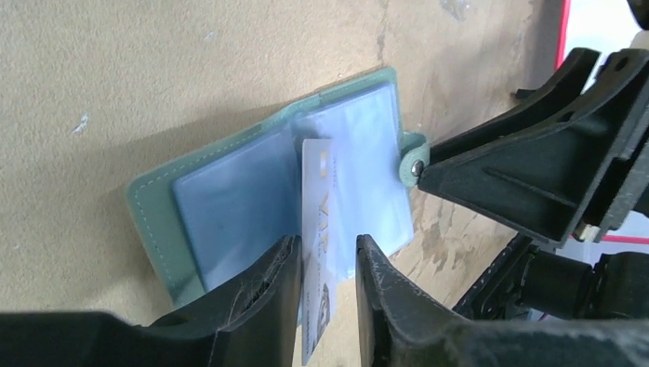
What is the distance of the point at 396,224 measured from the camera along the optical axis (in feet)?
0.77

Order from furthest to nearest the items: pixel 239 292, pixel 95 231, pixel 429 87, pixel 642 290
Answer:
pixel 642 290, pixel 429 87, pixel 95 231, pixel 239 292

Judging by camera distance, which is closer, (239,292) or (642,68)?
(239,292)

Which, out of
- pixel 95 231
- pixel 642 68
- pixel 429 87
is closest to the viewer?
pixel 95 231

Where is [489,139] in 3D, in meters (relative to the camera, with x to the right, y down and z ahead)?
(0.103, -0.027, 0.241)

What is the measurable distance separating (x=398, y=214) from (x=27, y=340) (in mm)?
212

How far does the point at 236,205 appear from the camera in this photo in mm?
159

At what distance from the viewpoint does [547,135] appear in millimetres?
193

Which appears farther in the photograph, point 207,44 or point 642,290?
point 642,290

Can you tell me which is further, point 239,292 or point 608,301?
point 608,301

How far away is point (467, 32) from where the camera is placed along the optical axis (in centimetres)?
27.8

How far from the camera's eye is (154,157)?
5.83 inches

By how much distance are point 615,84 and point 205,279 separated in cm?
19.7

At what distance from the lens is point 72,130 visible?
0.424 feet

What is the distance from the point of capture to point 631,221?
362 millimetres

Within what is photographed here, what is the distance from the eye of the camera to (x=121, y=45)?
0.439ft

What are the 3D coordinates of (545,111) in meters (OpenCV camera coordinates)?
(0.134, -0.044, 0.232)

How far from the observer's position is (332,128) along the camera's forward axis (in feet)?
0.62

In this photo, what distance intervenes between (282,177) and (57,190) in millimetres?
79

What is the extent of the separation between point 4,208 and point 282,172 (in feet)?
0.30

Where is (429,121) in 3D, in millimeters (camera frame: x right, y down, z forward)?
(71, -42, 265)

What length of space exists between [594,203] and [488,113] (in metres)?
0.14

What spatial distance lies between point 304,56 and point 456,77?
0.14 m
